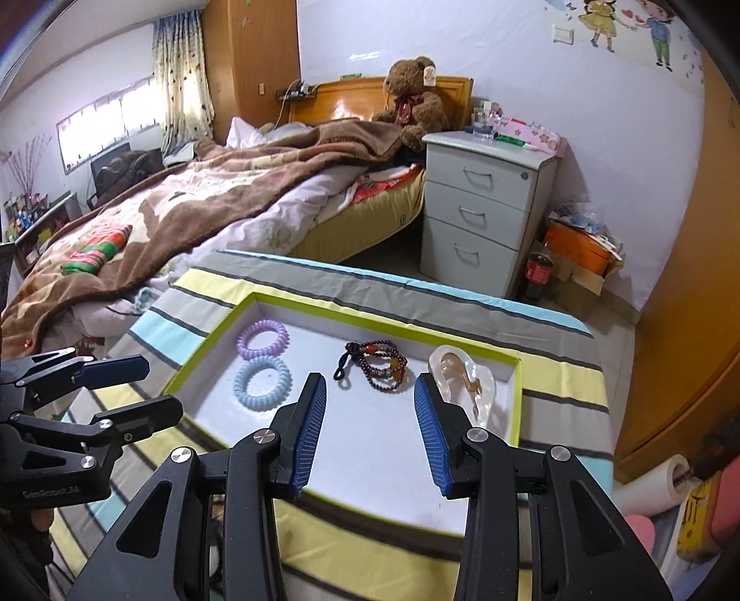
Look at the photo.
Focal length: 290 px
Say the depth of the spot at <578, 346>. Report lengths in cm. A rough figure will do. 26
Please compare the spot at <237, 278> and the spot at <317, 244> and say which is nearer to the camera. spot at <237, 278>
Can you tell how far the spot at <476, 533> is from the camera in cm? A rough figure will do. 4
